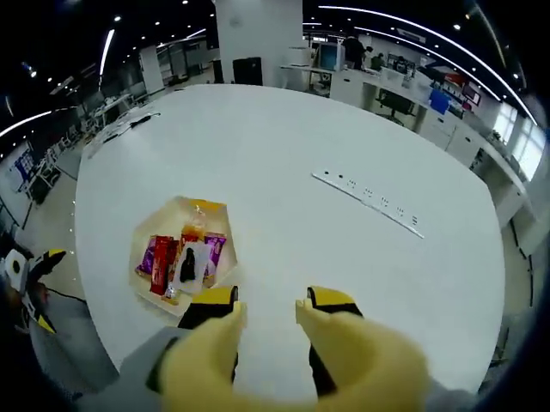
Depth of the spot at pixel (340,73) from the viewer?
152.2cm
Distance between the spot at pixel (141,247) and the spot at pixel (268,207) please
25.3cm
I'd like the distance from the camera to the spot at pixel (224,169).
40.6cm
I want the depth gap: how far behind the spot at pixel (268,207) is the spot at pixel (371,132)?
20.4cm
